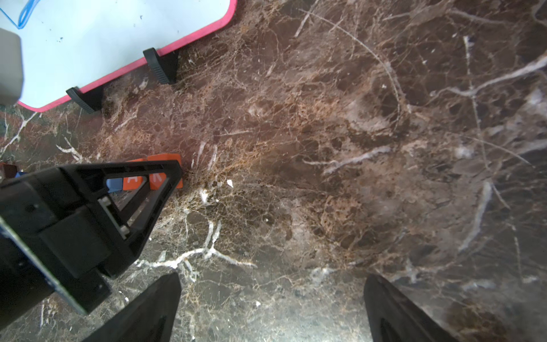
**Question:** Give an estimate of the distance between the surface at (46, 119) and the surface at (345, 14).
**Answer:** 18.3 inches

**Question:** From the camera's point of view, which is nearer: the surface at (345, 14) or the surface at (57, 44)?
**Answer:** the surface at (345, 14)

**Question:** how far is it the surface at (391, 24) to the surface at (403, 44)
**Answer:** 0.7 inches

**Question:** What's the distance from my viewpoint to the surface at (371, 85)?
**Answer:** 5.6 inches

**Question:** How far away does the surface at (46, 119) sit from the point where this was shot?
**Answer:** 12.6 inches

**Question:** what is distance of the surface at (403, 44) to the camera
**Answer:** 5.5 inches

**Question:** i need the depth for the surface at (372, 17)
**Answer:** 5.9 inches

